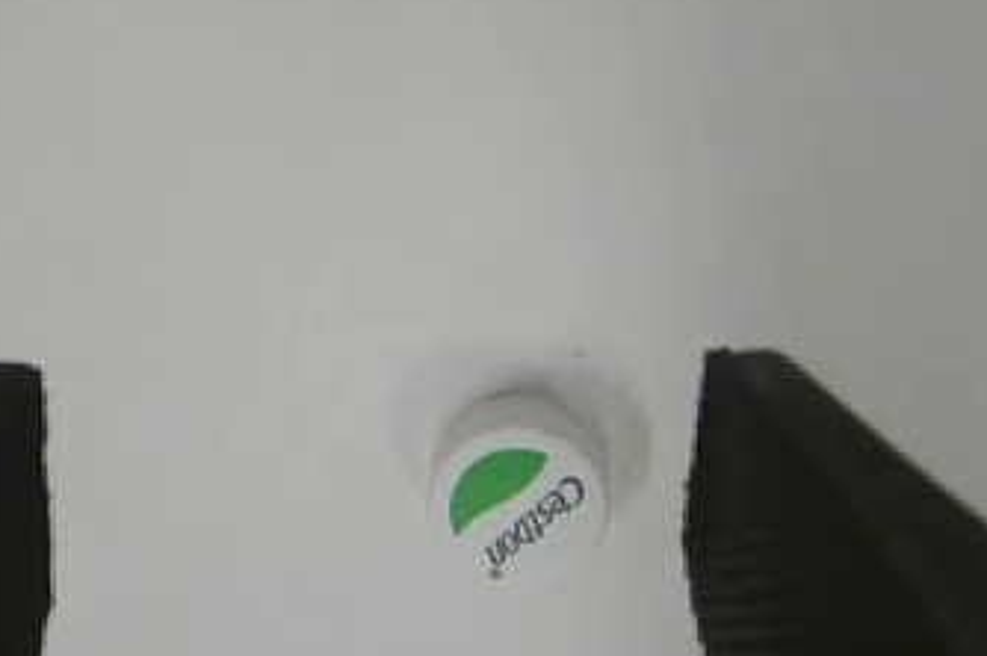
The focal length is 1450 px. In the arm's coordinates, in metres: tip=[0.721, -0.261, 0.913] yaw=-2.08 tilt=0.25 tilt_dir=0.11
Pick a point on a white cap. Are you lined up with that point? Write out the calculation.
White cap: pixel (518, 497)
Where the gripper would land: (473, 119)
Error right in the picture ≈ 0.011 m
Error up in the picture ≈ -0.063 m
Picture right, in the arm's axes = (cos(yaw), sin(yaw)) = (cos(-2.08), sin(-2.08)) = (-0.487, -0.873)
Picture up, in the arm's axes = (-sin(yaw), cos(yaw)) = (0.873, -0.487)
Move = error right × picture right + error up × picture up = 0.011 × (-0.487, -0.873) + (-0.063) × (0.873, -0.487) = (-0.060, 0.021) m
Target = tip + move = (0.721, -0.261) + (-0.060, 0.021) = (0.661, -0.240) m
Distance to move = √((-0.060)² + 0.021²) = 0.064 m
Lined up (within 0.02 m)? 0.064 ≥ 0.02, so no
